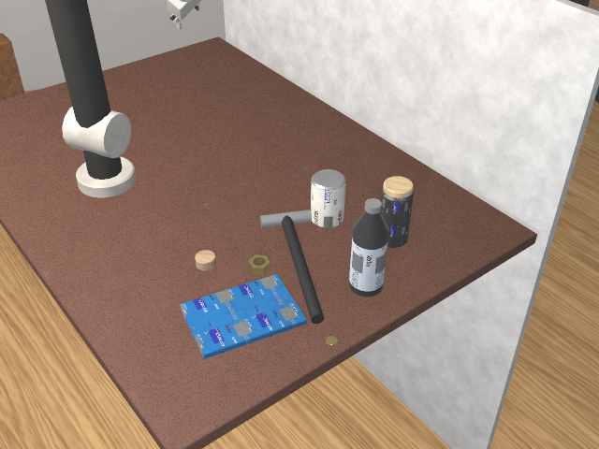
The book at (241,315) sits 1.33 m from the camera.
Pixel (344,122) lies at roughly 1.91 m from the camera.
The camera is separated from the bottle at (369,251) by 1.31 m.
The distance from the camera to pixel (187,302) is 1.36 m.
The camera is separated from the cylinder at (205,260) by 1.43 m.
Of pixel (529,161) and pixel (283,327), the one with the larger depth is pixel (529,161).
